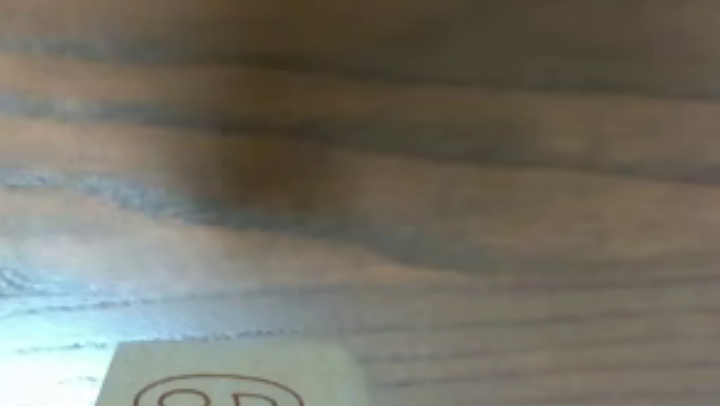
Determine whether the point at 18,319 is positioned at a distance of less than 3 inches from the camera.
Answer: no
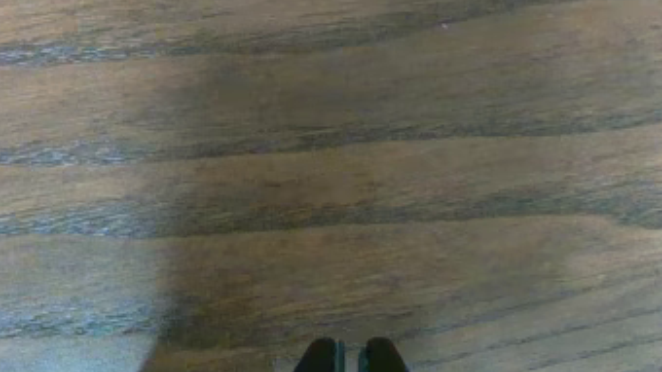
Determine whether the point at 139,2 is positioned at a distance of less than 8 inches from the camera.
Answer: yes
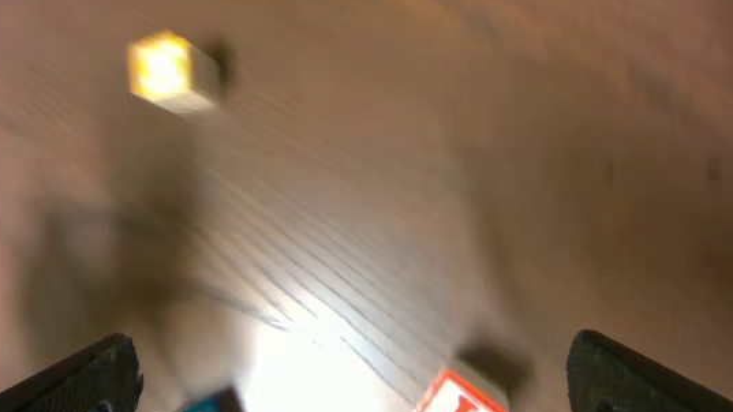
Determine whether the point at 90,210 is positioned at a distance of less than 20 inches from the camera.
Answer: yes
